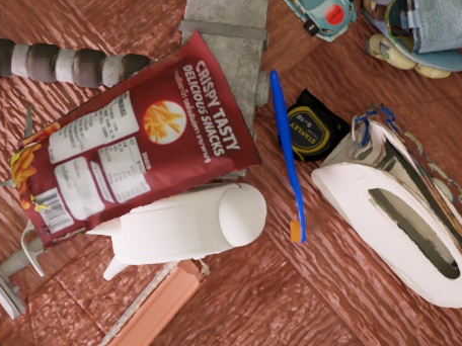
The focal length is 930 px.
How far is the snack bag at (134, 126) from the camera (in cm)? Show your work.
Edges: (16, 191), (232, 94)
True size parallel to the image plane ≈ 20.7 cm
Size in pixels = sqrt((232 - 16)^2 + (191 - 94)^2) = 237 px
Distance from the camera = focal length * true size / size in pixels = 930 * 20.7 / 237 = 81.2 cm
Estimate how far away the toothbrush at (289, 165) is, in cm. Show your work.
Edges: (276, 70), (301, 243)
True size parallel to the image plane ≈ 16.8 cm
Size in pixels = sqrt((301 - 276)^2 + (243 - 70)^2) = 175 px
Distance from the camera = focal length * true size / size in pixels = 930 * 16.8 / 175 = 89.3 cm
